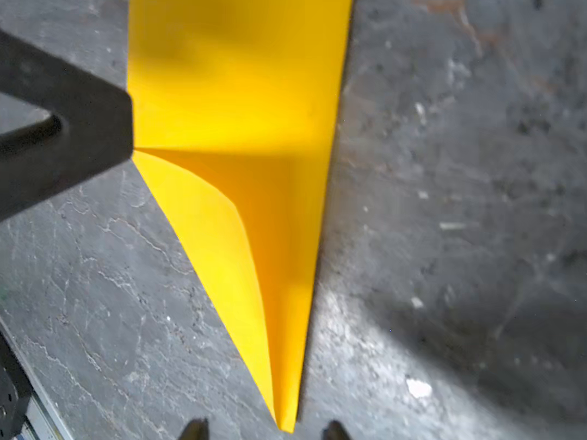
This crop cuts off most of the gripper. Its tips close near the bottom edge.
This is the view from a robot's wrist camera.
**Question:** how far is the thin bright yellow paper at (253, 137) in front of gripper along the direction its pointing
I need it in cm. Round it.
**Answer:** approximately 8 centimeters

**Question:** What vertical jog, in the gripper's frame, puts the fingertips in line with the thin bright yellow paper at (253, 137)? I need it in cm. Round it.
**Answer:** up by 5 centimeters

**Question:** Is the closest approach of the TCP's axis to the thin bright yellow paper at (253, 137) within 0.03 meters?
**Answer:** no

